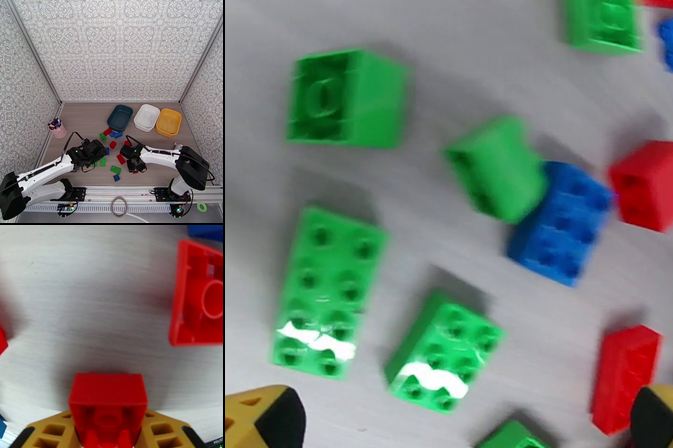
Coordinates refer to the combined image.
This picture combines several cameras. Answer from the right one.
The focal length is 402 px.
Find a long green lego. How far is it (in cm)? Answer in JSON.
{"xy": [328, 295], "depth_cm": 13.9}
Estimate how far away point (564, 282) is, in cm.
17.3
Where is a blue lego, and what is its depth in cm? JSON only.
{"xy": [558, 222], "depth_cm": 16.9}
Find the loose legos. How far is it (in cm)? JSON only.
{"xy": [495, 166], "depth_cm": 14.2}
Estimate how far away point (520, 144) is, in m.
0.153
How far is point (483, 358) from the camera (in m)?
0.167
